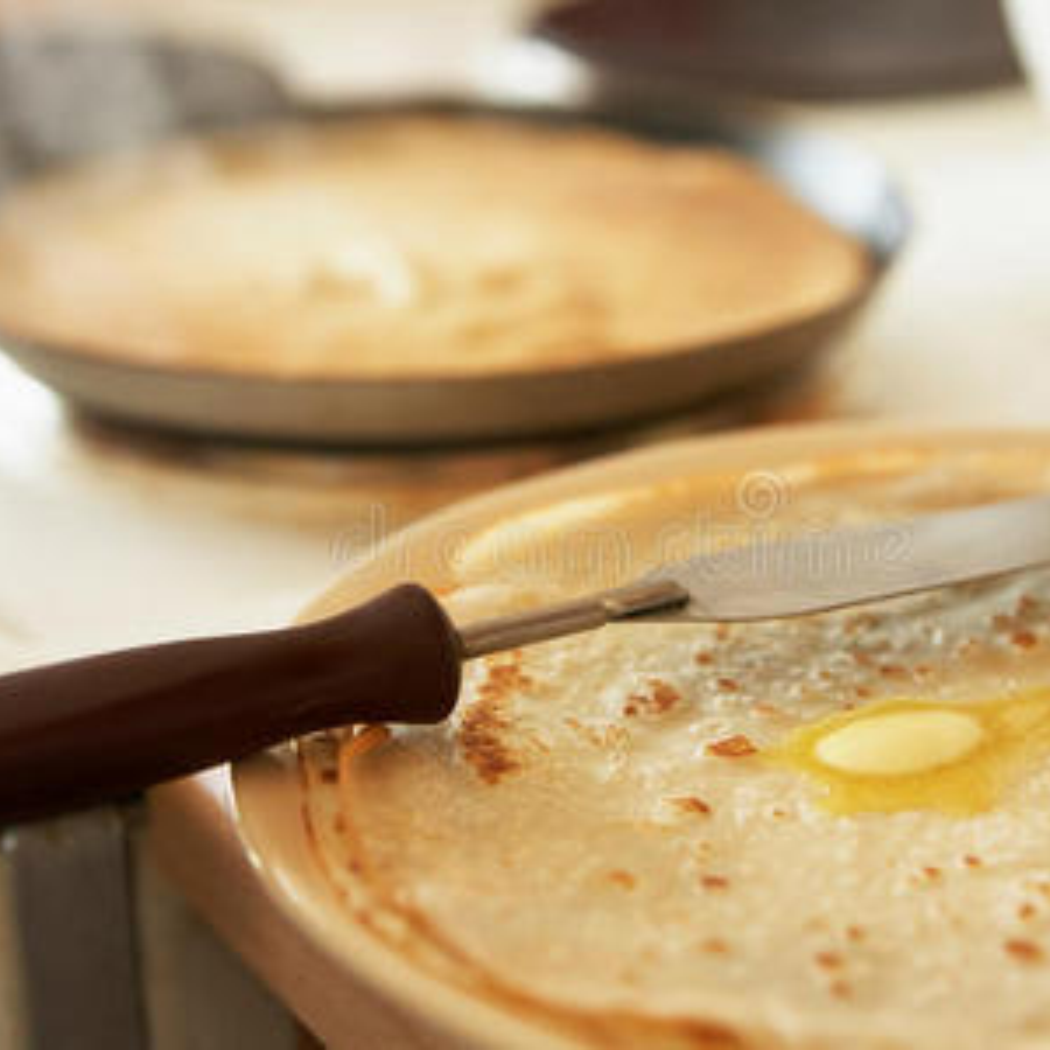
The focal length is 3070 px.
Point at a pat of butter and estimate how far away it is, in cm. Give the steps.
Position in the image: (901, 743)
Edges: (817, 754), (981, 733)
Apparent size = sqrt((981 - 817)^2 + (754 - 733)^2) = 165 px
Physical size ≈ 3.0 cm
Depth = focal length * physical size / apparent size = 3070 * 3.0 / 165 = 55.8 cm
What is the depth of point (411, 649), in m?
0.530
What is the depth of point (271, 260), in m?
0.828
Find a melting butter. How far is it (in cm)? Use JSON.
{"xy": [925, 750], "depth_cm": 54.6}
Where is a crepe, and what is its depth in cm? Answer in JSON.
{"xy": [400, 250], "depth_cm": 83.0}
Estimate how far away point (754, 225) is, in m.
0.860
